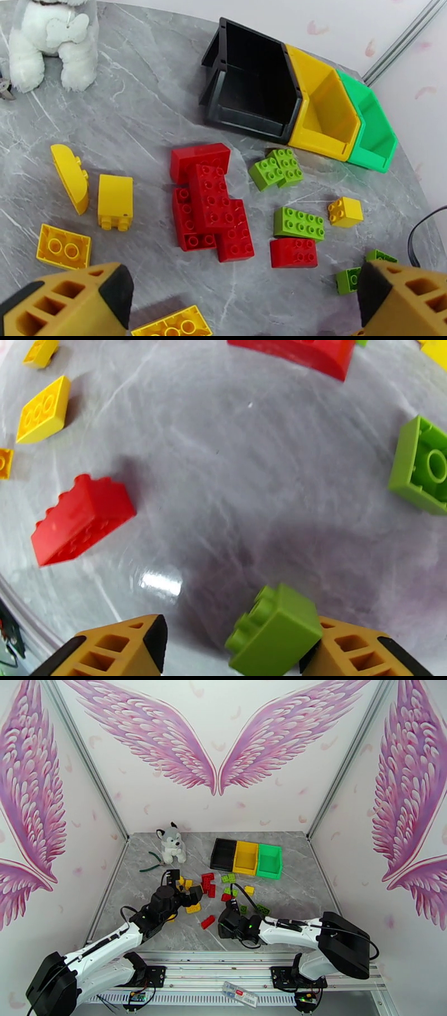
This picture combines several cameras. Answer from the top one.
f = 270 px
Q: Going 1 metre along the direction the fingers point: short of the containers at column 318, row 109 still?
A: nope
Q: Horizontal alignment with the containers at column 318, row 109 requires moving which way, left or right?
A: right
